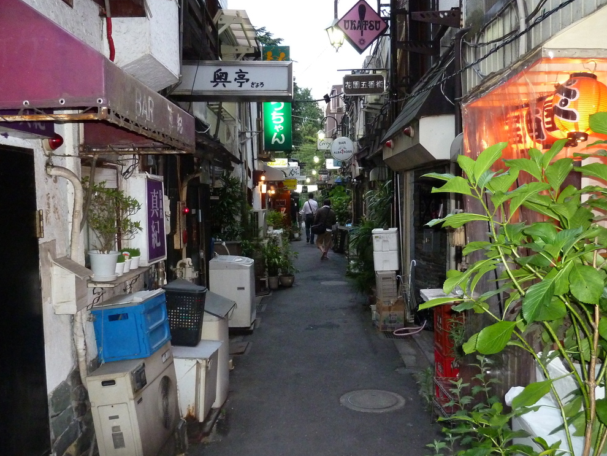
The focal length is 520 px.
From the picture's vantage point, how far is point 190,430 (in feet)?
20.1

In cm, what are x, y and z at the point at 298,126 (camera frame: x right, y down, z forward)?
(-40, -791, 4105)

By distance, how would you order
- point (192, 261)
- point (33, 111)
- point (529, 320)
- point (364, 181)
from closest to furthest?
point (529, 320)
point (33, 111)
point (192, 261)
point (364, 181)

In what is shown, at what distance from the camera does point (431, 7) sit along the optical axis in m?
10.6

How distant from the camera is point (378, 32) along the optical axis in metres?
11.2

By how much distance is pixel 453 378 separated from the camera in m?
5.86

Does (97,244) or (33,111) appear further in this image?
(97,244)

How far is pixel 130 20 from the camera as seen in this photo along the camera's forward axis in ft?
17.8

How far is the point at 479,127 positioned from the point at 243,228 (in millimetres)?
9342

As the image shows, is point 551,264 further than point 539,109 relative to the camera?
No

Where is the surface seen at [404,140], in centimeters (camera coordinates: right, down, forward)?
(195, -168, 1010)

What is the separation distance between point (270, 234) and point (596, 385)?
48.1 ft

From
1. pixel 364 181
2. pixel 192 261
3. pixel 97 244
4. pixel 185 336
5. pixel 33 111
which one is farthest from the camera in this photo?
pixel 364 181

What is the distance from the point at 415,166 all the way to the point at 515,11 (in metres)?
5.33

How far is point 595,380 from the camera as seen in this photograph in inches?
87.0

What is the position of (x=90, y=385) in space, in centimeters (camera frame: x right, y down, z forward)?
(-193, 143, 477)

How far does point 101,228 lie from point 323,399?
12.5 feet

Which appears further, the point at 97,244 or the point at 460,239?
the point at 460,239

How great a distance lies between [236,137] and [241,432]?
472 inches

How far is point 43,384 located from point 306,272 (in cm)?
1448

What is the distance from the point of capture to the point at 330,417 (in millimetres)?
6569

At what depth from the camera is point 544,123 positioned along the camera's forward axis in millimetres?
3663

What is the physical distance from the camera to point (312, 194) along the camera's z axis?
48.1 meters
